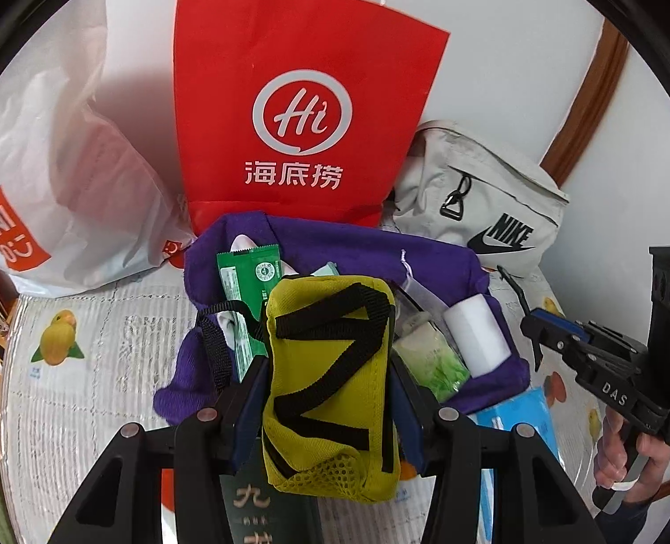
distance from camera to the red bag @ (305, 105): 200 millimetres
camera-nearest of the point at (360, 85) and the purple cloth @ (442, 260): the point at (360, 85)
farther one between the point at (147, 402) and the point at (154, 107): the point at (154, 107)
